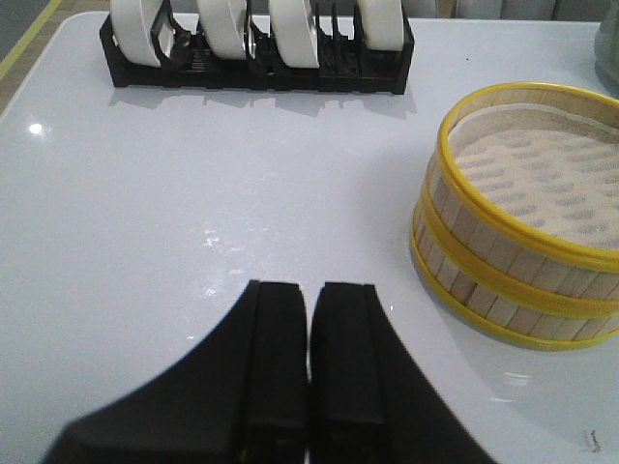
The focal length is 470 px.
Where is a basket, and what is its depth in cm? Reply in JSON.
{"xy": [515, 234], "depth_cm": 33.8}
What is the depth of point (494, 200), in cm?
40.5
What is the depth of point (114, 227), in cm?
48.5
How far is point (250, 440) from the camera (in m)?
0.072
